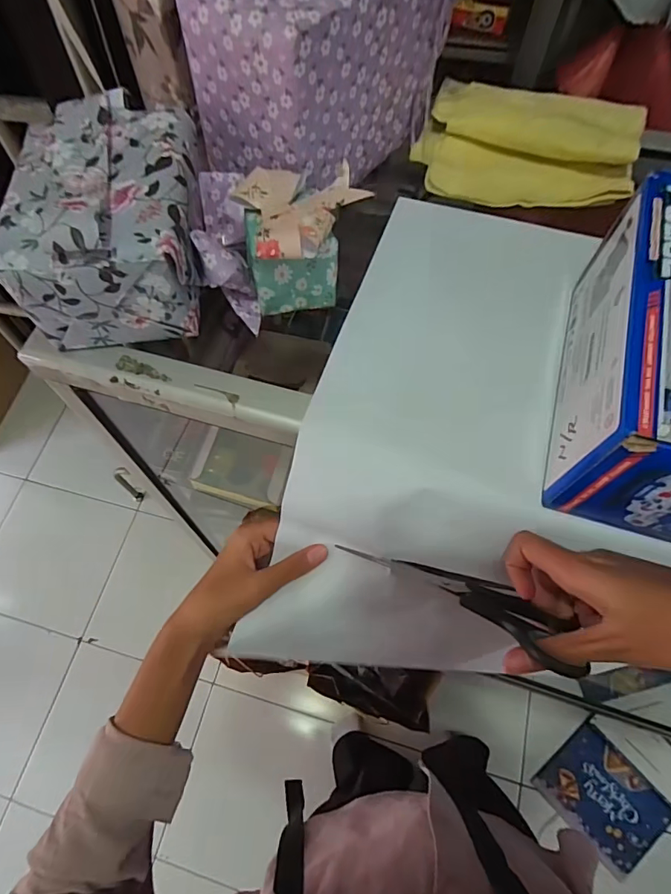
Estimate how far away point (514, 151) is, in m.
0.381
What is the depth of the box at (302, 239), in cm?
33.7
